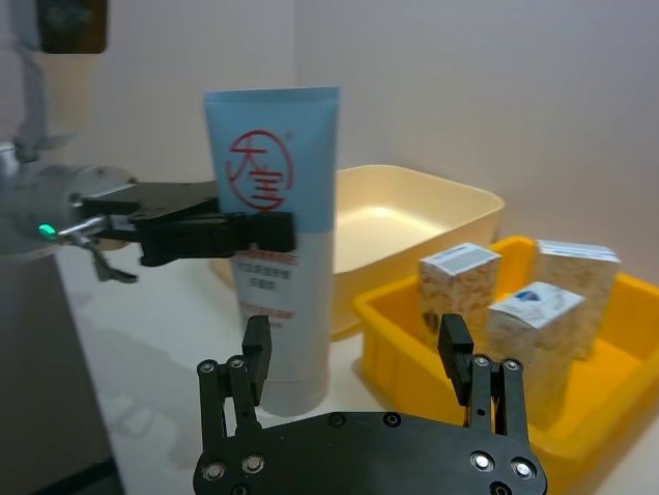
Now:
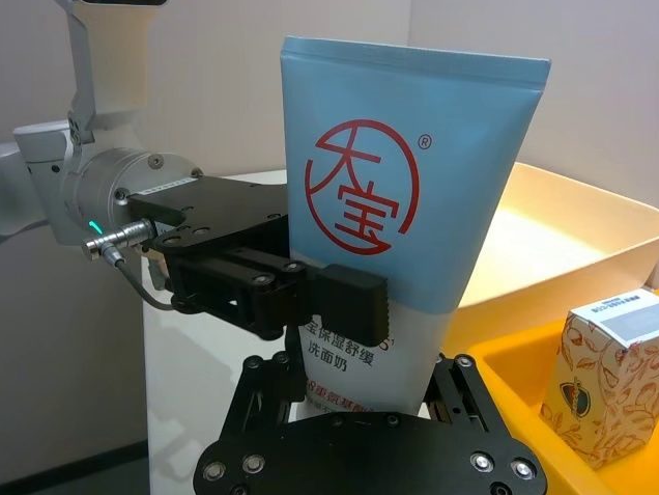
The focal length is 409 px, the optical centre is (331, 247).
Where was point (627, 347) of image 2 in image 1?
[454, 276]
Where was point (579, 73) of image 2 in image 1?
[427, 93]
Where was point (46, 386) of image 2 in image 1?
out of view
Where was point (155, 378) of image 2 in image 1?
[97, 368]
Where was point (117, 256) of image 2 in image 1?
[85, 240]
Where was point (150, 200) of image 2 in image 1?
[105, 199]
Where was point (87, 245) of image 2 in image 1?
[64, 233]
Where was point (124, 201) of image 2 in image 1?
[79, 203]
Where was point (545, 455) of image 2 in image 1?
[407, 350]
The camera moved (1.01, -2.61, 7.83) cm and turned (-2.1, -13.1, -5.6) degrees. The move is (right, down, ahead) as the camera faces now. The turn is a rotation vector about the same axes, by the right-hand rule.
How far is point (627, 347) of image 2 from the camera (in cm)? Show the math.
In image 1: (454, 276)
Lens distortion: small
Corrected for the turn = (454, 276) rotated by (2.1, 13.1, 5.6) degrees = (562, 281)
Disparity in y = 281 - 347 = -66 px
Pixels from centre = 281 - 247 = 34 px
Depth = (focal length * move down - pixels from centre * move ahead) / disparity = (409 * (-2.61) - 34 * 7.83) / (-66) = (-1067.49 - 266.22) / (-66) = -1333.71 / (-66) = 20.2 cm
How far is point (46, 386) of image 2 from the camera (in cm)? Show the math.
In image 1: out of view, so can't triangulate
Depth by eye ≈ 78.2 cm
